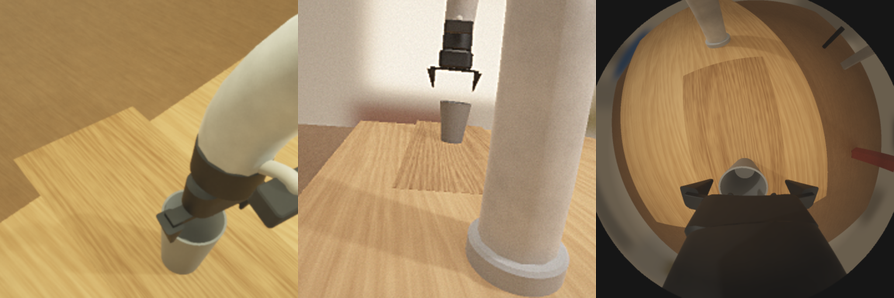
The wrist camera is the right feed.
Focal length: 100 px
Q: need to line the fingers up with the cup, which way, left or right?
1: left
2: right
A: 1
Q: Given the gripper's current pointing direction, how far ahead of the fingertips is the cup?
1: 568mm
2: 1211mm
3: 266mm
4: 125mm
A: 4
